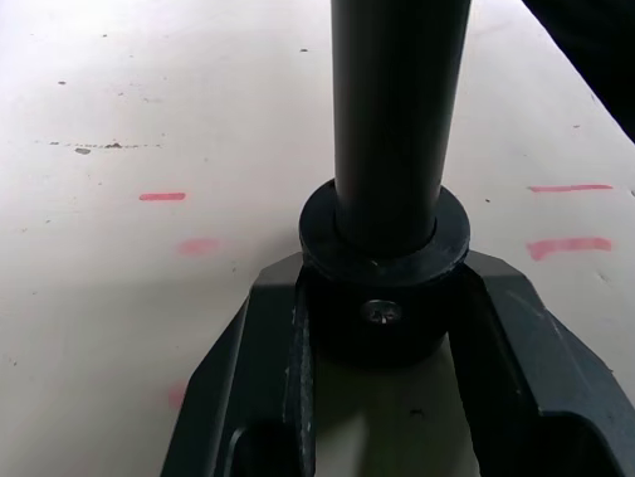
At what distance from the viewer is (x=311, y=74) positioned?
0.550ft

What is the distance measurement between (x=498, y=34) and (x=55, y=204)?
0.558ft

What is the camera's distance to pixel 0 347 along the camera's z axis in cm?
10.0

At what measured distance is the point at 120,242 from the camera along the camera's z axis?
0.12 meters

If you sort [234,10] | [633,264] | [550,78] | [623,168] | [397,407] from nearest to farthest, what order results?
[397,407] → [633,264] → [623,168] → [550,78] → [234,10]

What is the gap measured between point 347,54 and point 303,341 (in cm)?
4.1

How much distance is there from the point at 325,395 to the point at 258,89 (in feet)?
0.35

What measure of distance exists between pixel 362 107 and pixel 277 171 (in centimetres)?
7.3

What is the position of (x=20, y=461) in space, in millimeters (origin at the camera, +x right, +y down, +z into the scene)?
(-50, 38, 85)

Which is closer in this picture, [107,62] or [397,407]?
[397,407]

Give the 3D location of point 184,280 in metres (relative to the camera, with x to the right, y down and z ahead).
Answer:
(-0.029, 0.009, 0.110)

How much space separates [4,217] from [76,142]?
0.03 m

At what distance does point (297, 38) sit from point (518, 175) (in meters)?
0.10

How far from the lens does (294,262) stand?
0.288 ft

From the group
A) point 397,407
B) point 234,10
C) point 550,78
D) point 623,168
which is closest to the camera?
point 397,407

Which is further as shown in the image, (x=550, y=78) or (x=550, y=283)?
(x=550, y=78)

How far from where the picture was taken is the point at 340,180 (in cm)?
7.6

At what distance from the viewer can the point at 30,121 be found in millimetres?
149

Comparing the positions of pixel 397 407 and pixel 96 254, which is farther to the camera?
pixel 96 254

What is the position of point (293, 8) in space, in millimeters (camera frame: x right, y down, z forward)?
(-10, -96, 202)

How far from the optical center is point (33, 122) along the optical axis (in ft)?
0.49

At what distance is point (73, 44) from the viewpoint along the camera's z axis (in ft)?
0.59

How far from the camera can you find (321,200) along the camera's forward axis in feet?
0.29
